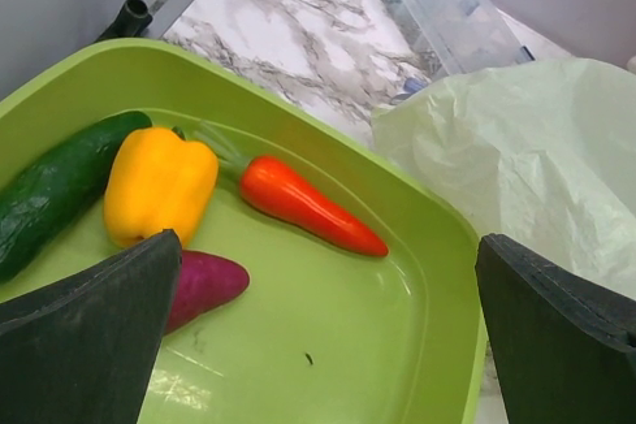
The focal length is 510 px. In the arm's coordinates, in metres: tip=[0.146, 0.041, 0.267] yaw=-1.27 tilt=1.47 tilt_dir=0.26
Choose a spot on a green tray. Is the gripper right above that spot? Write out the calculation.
Green tray: at (239, 414)
Going straight down, the gripper lands at: (203, 400)
Offset right in the picture ≈ 0.026 m
Offset up in the picture ≈ -0.007 m
Picture right, in the arm's axes = (cos(yaw), sin(yaw)) = (cos(-1.27), sin(-1.27)) = (0.296, -0.955)
Picture up, in the arm's axes = (-sin(yaw), cos(yaw)) = (0.955, 0.296)
Move = offset right · picture right + offset up · picture up = 0.026 · (0.296, -0.955) + (-0.007) · (0.955, 0.296) = (0.001, -0.027) m
Goal = tip + move = (0.146, 0.041) + (0.001, -0.027) = (0.147, 0.014) m
Length of the move = √(0.001² + (-0.027)²) = 0.027 m
Lined up (within 0.02 m)? 0.027 ≥ 0.02, so no
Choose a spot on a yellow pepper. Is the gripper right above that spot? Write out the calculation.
Yellow pepper: at (161, 180)
Going straight down, the gripper lands at: (203, 400)
Offset right in the picture ≈ -0.057 m
Offset up in the picture ≈ 0.124 m
Picture right, in the arm's axes = (cos(yaw), sin(yaw)) = (cos(-1.27), sin(-1.27)) = (0.296, -0.955)
Picture up, in the arm's axes = (-sin(yaw), cos(yaw)) = (0.955, 0.296)
Move = offset right · picture right + offset up · picture up = -0.057 · (0.296, -0.955) + 0.124 · (0.955, 0.296) = (0.102, 0.091) m
Goal = tip + move = (0.146, 0.041) + (0.102, 0.091) = (0.248, 0.132) m
Length of the move = √(0.102² + 0.091²) = 0.137 m
Lined up (within 0.02 m)? 0.137 ≥ 0.02, so no
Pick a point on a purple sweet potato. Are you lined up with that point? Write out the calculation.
Purple sweet potato: at (211, 280)
Going straight down, the gripper lands at: (203, 400)
Offset right in the picture ≈ -0.011 m
Offset up in the picture ≈ 0.073 m
Picture right, in the arm's axes = (cos(yaw), sin(yaw)) = (cos(-1.27), sin(-1.27)) = (0.296, -0.955)
Picture up, in the arm's axes = (-sin(yaw), cos(yaw)) = (0.955, 0.296)
Move = offset right · picture right + offset up · picture up = -0.011 · (0.296, -0.955) + 0.073 · (0.955, 0.296) = (0.066, 0.032) m
Goal = tip + move = (0.146, 0.041) + (0.066, 0.032) = (0.212, 0.073) m
Length of the move = √(0.066² + 0.032²) = 0.073 m
Lined up (within 0.02 m)? 0.073 ≥ 0.02, so no
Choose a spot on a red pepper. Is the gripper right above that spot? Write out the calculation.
Red pepper: at (272, 186)
Going straight down, the gripper lands at: (203, 400)
Offset right in the picture ≈ 0.026 m
Offset up in the picture ≈ 0.158 m
Picture right, in the arm's axes = (cos(yaw), sin(yaw)) = (cos(-1.27), sin(-1.27)) = (0.296, -0.955)
Picture up, in the arm's axes = (-sin(yaw), cos(yaw)) = (0.955, 0.296)
Move = offset right · picture right + offset up · picture up = 0.026 · (0.296, -0.955) + 0.158 · (0.955, 0.296) = (0.159, 0.022) m
Goal = tip + move = (0.146, 0.041) + (0.159, 0.022) = (0.305, 0.063) m
Length of the move = √(0.159² + 0.022²) = 0.161 m
Lined up (within 0.02 m)? 0.161 ≥ 0.02, so no
